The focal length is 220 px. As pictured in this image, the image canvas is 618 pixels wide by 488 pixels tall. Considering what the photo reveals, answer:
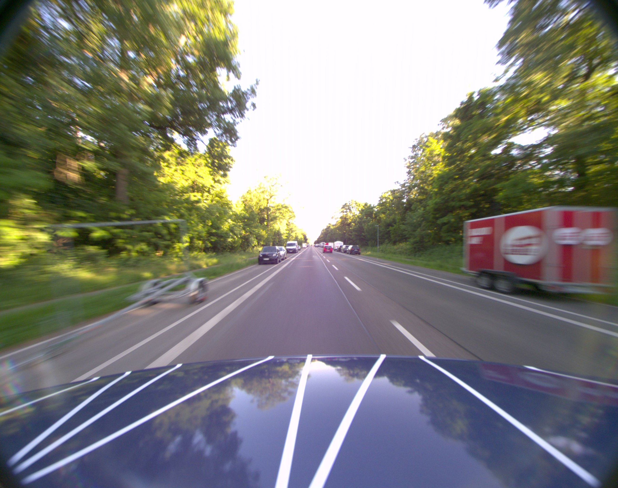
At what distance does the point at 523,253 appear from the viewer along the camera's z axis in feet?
21.1

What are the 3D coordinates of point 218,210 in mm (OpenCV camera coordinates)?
(-11041, -4308, 26147)

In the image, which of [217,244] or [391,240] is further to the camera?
[391,240]

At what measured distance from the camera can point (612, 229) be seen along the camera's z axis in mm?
5670

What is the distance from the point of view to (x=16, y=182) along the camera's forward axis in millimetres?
6705

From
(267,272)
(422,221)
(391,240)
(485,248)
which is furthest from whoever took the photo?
(391,240)

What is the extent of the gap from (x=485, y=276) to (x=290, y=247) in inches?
1397

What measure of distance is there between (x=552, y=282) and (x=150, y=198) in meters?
20.9

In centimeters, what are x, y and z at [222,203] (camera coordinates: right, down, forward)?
(-1194, -586, 2966)

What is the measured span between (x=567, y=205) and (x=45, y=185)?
27.4 metres

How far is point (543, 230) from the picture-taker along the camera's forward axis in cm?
592

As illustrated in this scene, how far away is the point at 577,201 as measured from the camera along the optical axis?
46.7 ft

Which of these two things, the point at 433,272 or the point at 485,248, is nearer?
the point at 485,248

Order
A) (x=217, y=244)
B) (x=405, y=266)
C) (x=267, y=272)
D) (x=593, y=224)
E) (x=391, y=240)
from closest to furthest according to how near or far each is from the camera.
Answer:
(x=593, y=224), (x=267, y=272), (x=405, y=266), (x=217, y=244), (x=391, y=240)

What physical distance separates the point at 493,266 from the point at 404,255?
77.8 ft

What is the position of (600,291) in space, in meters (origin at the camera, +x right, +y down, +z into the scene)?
(7.56, 1.16, 5.66)

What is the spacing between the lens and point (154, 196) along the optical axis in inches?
630

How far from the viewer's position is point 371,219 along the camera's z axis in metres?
54.4

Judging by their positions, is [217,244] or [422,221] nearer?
[217,244]

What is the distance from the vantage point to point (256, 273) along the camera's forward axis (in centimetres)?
1318

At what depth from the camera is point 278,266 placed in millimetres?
16858

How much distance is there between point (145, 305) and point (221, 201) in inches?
1077

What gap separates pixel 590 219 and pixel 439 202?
18.2 metres
